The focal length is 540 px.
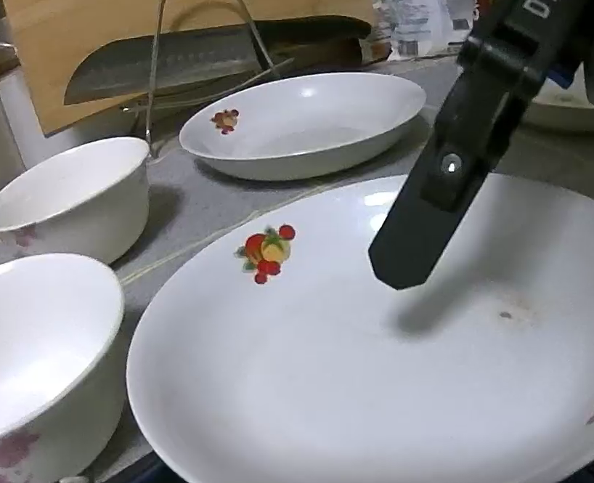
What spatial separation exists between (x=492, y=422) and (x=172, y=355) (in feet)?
0.336

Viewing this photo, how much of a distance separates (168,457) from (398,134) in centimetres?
27.3

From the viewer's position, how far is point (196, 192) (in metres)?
0.372

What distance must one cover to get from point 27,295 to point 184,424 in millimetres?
121

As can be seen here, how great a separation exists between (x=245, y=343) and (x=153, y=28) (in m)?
0.352

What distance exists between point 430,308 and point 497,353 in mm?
35

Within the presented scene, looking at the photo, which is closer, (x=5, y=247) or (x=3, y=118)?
(x=5, y=247)

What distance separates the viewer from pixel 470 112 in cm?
12.3

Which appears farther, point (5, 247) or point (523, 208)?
point (5, 247)

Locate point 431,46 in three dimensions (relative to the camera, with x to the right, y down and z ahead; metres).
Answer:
(0.145, -0.224, 0.573)

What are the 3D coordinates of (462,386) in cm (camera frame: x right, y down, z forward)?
(5.1, 4.5, 16.0)

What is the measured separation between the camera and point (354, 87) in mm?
442

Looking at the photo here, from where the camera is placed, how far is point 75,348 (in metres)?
0.218

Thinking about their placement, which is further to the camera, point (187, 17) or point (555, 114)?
point (187, 17)

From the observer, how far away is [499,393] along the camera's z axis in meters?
0.153

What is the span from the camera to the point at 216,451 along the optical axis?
139 mm

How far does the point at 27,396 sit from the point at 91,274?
2.58 inches

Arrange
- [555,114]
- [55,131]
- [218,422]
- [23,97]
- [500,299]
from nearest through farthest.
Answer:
1. [218,422]
2. [500,299]
3. [555,114]
4. [55,131]
5. [23,97]

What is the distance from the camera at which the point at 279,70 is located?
49.9cm

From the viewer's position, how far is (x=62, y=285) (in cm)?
21.8

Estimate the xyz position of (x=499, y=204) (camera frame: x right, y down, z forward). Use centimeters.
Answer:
(8.1, -1.6, 20.9)

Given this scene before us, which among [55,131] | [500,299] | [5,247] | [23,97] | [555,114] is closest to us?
[500,299]

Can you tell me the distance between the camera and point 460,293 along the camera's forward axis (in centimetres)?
19.8
